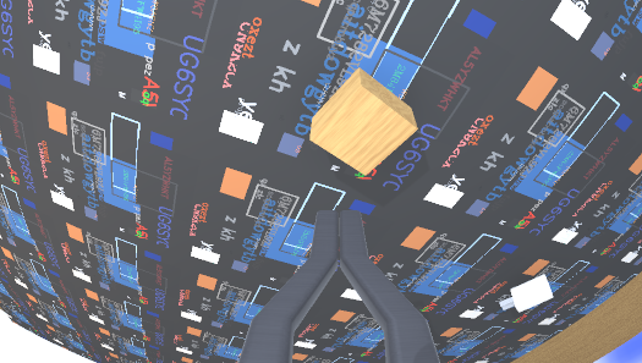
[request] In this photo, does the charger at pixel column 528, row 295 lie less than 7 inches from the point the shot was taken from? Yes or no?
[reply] no
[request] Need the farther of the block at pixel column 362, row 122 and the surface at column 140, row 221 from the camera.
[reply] the surface at column 140, row 221
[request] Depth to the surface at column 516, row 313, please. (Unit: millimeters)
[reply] 416 millimeters
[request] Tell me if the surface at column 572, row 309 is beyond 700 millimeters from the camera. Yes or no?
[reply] no
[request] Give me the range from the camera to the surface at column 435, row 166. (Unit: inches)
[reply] 9.9 inches
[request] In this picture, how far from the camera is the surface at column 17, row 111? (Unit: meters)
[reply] 0.234 meters
